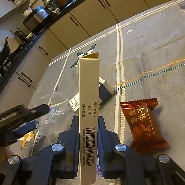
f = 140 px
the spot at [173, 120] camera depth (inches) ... 6.4
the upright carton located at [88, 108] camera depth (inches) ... 3.4
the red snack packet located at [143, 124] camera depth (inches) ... 6.1
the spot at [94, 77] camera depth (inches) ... 3.3
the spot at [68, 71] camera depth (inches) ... 16.9
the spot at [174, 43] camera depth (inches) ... 9.2
